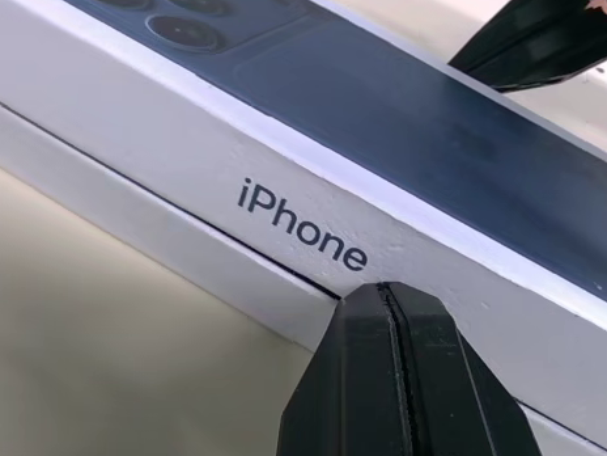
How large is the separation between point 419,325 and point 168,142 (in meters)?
0.061

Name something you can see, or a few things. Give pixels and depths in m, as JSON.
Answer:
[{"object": "white box", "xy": [114, 195], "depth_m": 0.122}]

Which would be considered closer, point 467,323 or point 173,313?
point 467,323

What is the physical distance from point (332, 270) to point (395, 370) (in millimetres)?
39

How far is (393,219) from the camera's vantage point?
0.090 meters

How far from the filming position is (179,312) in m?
0.130

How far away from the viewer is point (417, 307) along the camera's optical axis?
0.270 feet

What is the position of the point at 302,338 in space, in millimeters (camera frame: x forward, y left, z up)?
(121, 0, -26)

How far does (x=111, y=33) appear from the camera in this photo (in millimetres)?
105

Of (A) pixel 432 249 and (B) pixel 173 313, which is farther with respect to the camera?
(B) pixel 173 313

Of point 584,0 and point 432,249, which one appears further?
point 584,0

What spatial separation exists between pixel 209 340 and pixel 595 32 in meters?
0.147

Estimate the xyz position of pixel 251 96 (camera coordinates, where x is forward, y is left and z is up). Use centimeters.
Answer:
(10.4, 1.0, 2.6)

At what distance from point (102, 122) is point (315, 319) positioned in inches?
2.41

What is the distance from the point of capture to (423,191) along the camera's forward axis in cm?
9.8

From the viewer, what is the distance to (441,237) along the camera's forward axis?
89 mm

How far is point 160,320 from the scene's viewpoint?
0.128m

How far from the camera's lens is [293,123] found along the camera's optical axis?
0.101 m
